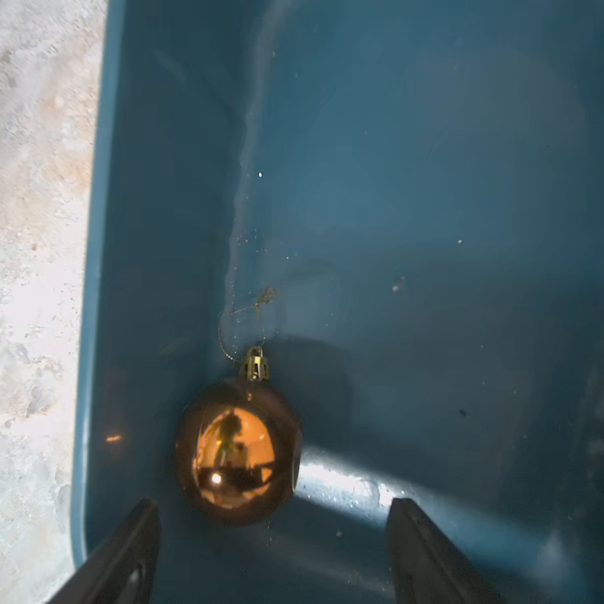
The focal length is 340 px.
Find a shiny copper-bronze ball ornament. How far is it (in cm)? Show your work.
Location: (238, 437)
Opposite edges: (176, 475), (294, 414)
Size in the image = sqrt((294 - 176)^2 + (475 - 414)^2) = 133 px
Real size ≈ 4.7 cm
Depth = focal length * real size / size in the image = 340 * 4.7 / 133 = 12.0 cm
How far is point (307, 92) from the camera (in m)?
0.135
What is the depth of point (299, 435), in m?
0.132
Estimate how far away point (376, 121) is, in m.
0.129
